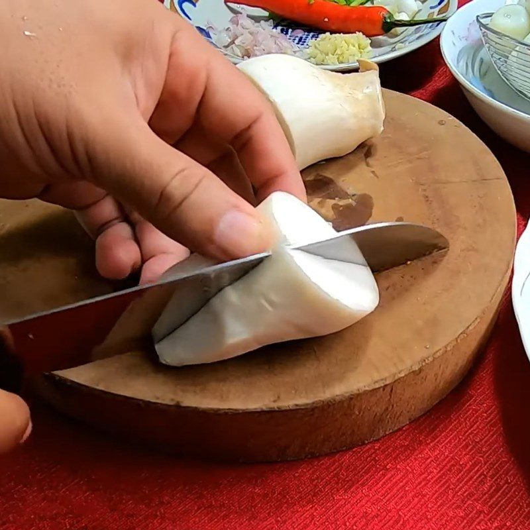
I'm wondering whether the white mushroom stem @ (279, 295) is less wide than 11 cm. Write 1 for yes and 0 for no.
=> 1
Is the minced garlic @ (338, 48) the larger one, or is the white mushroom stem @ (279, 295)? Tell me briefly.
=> The white mushroom stem, at its longest.
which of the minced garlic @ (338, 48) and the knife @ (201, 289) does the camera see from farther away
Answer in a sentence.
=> The minced garlic is the farther one.
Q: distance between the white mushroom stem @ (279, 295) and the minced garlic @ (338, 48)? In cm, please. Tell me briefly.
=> Straight line: 28.3 cm.
